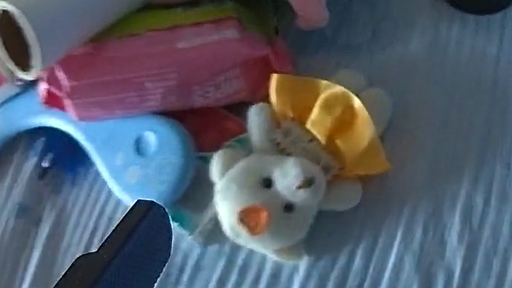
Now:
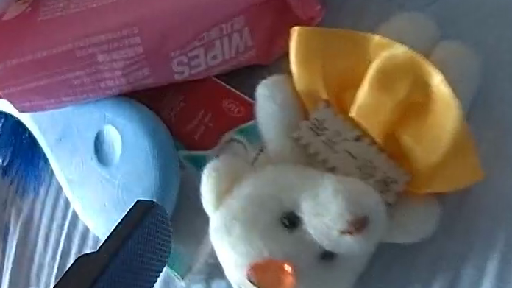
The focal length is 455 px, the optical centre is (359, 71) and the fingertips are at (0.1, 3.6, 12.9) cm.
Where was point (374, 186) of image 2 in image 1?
[319, 168]
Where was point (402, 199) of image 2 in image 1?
[337, 179]
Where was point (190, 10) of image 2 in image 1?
[207, 61]
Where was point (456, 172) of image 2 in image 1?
[371, 163]
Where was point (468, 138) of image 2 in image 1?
[378, 140]
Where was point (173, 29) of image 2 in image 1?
[196, 72]
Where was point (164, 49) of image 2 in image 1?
[189, 84]
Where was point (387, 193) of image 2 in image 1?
[327, 174]
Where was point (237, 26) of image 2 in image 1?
[236, 74]
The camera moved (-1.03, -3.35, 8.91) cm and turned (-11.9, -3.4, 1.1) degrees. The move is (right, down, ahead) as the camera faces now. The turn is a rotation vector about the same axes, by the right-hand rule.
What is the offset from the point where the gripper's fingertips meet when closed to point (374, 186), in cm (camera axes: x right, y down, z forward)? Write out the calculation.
Same point in image 1: (319, 168)
Lens distortion: small
Without the rotation = (319, 168) rotated by (11.9, 3.4, -1.1) degrees = (348, 72)
Disparity in y = 72 − 186 = -114 px
Pixels from centre = 72 − 71 = 1 px
Depth = (focal length × move down − pixels from centre × move ahead) / disparity = (455 × (-3.35) − 1 × 8.91) / (-114) = (-1524.25 − 8.91) / (-114) = -1533.16 / (-114) = 13.4 cm
Right of the camera = (x − centre x) × depth / focal length = (374 − 359) × 13.4 / 455 = 0.4 cm
Down from the camera = (y − centre y) × depth / focal length = (186 − 71) × 13.4 / 455 = 3.4 cm
From the fingertips = (right, down, depth) − fingertips = (0.4, 3.4, 13.4) − (0.1, 3.6, 12.9) = (0.3, -0.2, 0.5) cm
Between the fingers? maybe
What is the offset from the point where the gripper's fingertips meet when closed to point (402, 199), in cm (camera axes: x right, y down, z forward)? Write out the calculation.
Same point in image 1: (337, 179)
Lens distortion: small
Without the rotation = (337, 179) rotated by (11.9, 3.4, -1.1) degrees = (365, 83)
Disparity in y = 83 − 199 = -116 px
Pixels from centre = 83 − 71 = 12 px
Depth = (focal length × move down − pixels from centre × move ahead) / disparity = (455 × (-3.35) − 12 × 8.91) / (-116) = (-1524.25 − 106.92) / (-116) = -1631.17 / (-116) = 14.1 cm
Right of the camera = (x − centre x) × depth / focal length = (402 − 359) × 14.1 / 455 = 1.3 cm
Down from the camera = (y − centre y) × depth / focal length = (199 − 71) × 14.1 / 455 = 4.0 cm
From the fingertips = (right, down, depth) − fingertips = (1.3, 4.0, 14.1) − (0.1, 3.6, 12.9) = (1.2, 0.4, 1.2) cm
Between the fingers? maybe
